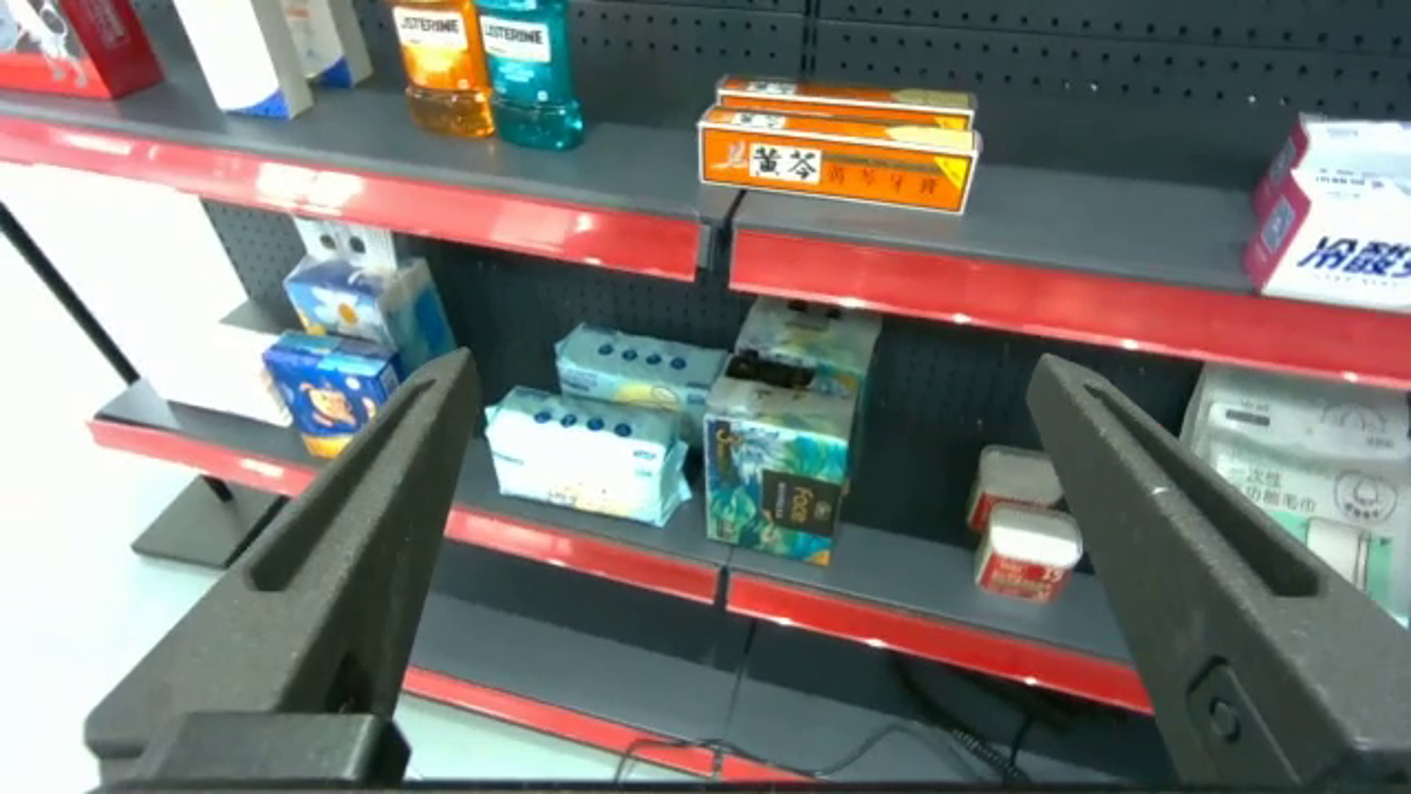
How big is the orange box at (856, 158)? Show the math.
True size ≈ 18.5 cm
Edge pixels: (700, 140), (973, 173)
Size in the image = √((973 − 700)² + (173 − 140)²) = 275 px
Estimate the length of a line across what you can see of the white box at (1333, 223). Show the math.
True size ≈ 7.0 cm
Edge pixels: (1326, 300), (1338, 173)
Size in the image = √((1338 − 1326)² + (300 − 173)²) = 128 px
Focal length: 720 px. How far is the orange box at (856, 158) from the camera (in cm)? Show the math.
Distance from the camera = focal length × true size ÷ size in the image = 720 × 18.5 ÷ 275 = 48.4 cm
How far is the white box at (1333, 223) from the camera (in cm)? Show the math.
Distance from the camera = focal length × true size ÷ size in the image = 720 × 7.0 ÷ 128 = 39.4 cm
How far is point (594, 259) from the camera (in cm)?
50.7
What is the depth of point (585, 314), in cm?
91.7
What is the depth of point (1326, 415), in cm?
69.6
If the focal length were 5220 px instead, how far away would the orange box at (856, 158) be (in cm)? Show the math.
Distance from the camera = focal length × true size ÷ size in the image = 5220 × 18.5 ÷ 275 = 351.2 cm
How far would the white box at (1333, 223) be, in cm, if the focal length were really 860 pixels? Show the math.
Distance from the camera = focal length × true size ÷ size in the image = 860 × 7.0 ÷ 128 = 47.0 cm
